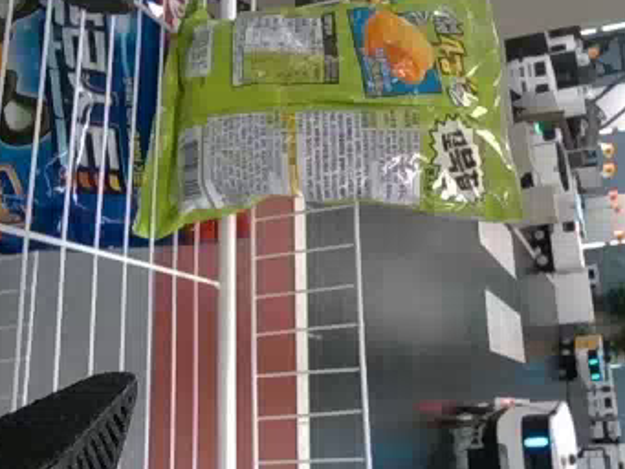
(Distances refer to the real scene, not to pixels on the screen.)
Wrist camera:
**Question:** Please compute the straight-line distance between point (464,418) and point (114,101). Reply in plain English.
**Answer:** It's about 4.067 meters.

**Question:** Looking at this photo, what's the depth of point (114,101)? Reply in plain English.
**Answer:** The camera is 0.491 meters from point (114,101).

**Question:** At what distance from the camera does point (272,156) appear? Reply in plain English.
**Answer:** I'd say 0.425 meters.

**Question:** How far into the scene is point (230,185), counting from the camera? Reply in plain English.
**Answer:** It's roughly 0.431 meters from the lens.

**Question:** Which has the larger depth value, point (464,418) or point (490,163)? Reply in plain English.
**Answer:** It's point (464,418).

**Question:** Depth of point (171,55) from the viewer? Reply in plain English.
**Answer:** Around 0.471 meters.

**Question:** Distance of point (178,189) from the lens? Reply in plain English.
**Answer:** Roughly 0.449 meters from the viewpoint.

